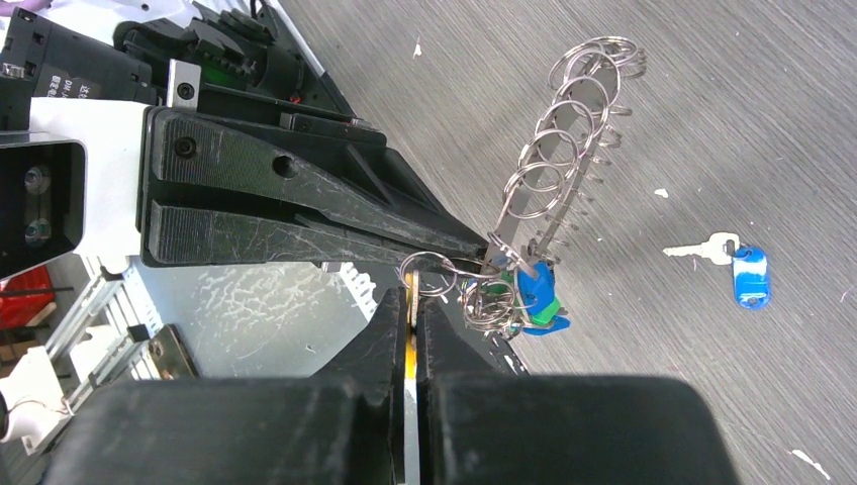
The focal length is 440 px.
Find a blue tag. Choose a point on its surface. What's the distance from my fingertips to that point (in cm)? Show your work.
Where the fingertips would meet: at (414, 301), depth ≈ 14.9 cm
Blue tag: at (751, 277), depth ≈ 33.8 cm
Ahead = object depth - fingertip depth = 33.8 - 14.9 = 18.9 cm
Right of the fingertips ≈ 26.0 cm
Down from the fingertips ≈ 0.5 cm
Distance = √(ahead² + right² + down²) = √(18.9² + 26.0² + 0.5²) = 32.1 cm
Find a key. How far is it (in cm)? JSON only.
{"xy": [709, 250], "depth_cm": 35.1}
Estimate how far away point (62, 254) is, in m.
0.152
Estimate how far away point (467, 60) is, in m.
0.437
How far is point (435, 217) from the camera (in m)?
0.174
